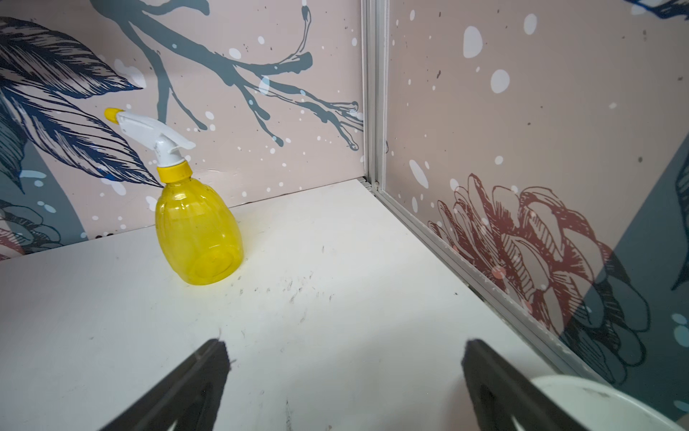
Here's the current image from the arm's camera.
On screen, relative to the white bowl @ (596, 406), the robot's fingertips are higher.
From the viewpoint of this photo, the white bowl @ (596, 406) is 0.144 m away.
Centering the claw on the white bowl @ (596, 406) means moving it 0.150 m right and 0.074 m down.
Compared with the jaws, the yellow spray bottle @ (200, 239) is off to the left.
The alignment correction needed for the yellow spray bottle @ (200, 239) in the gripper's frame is 0.172 m left and 0.063 m down.
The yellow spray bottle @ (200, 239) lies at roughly 0.281 m from the camera.
